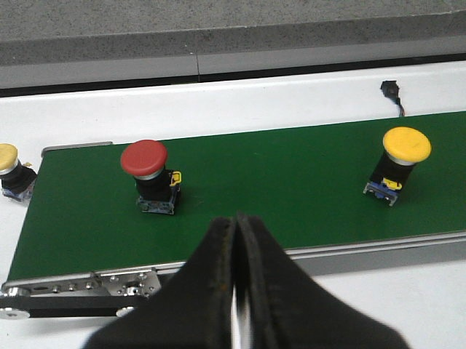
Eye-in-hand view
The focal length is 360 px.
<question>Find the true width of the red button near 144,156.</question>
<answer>3.9 cm</answer>
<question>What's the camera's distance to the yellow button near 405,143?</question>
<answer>31.0 cm</answer>
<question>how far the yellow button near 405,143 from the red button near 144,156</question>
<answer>22.5 cm</answer>
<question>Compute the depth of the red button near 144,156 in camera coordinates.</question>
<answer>30.6 cm</answer>
